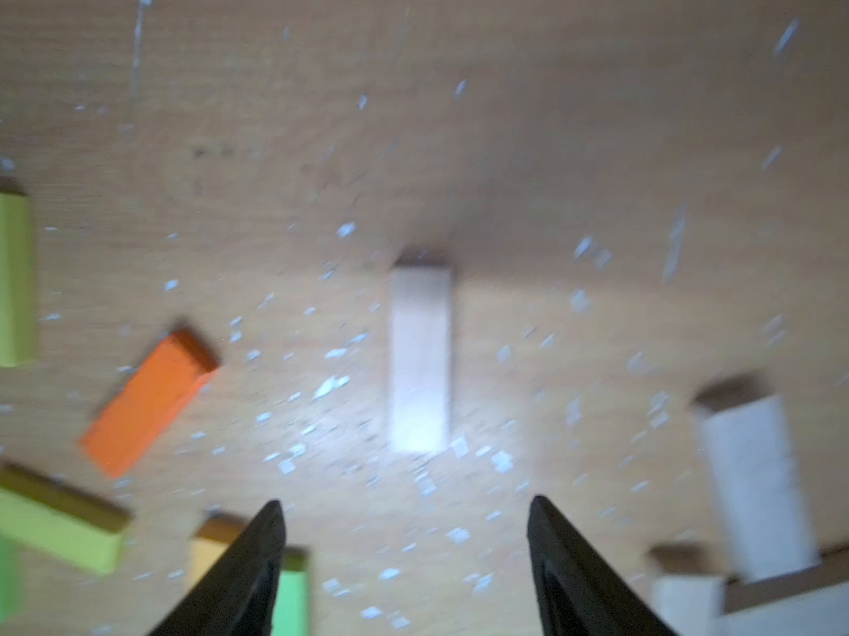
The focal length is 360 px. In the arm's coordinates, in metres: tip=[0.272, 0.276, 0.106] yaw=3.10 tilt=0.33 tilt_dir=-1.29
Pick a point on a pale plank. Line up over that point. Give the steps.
Pale plank: pixel (421, 352)
Going straight down, the gripper lands at: (417, 392)
Gap right in the image ≈ 0.002 m
Gap up in the image ≈ 0.020 m
Image right, in the arm's axes = (cos(yaw), sin(yaw)) = (cos(3.10), sin(3.10)) = (-0.999, 0.042)
Image up, in the arm's axes = (-sin(yaw), cos(yaw)) = (-0.042, -0.999)
Move = gap right * image right + gap up * image up = 0.002 * (-0.999, 0.042) + 0.020 * (-0.042, -0.999) = (-0.003, -0.020) m
Goal = tip + move = (0.272, 0.276) + (-0.003, -0.020) = (0.269, 0.256) m
Length of the move = sqrt((-0.003)^2 + (-0.020)^2) = 0.02022 m
Lined up already (within 0.02 m)? 0.02022 >= 0.02, so no
